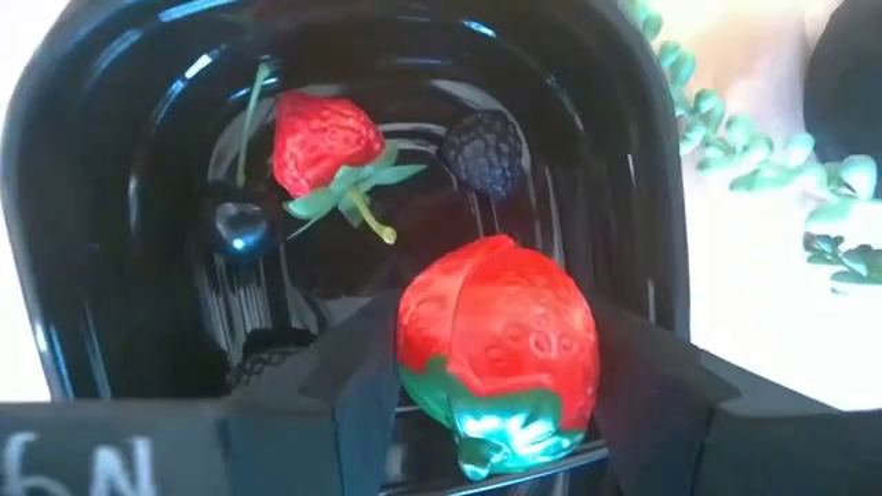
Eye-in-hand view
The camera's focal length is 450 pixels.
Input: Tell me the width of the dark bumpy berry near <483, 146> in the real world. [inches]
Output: Around 1.0 inches across.
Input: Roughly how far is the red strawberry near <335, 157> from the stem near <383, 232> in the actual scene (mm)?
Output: I'd say 27 millimeters.
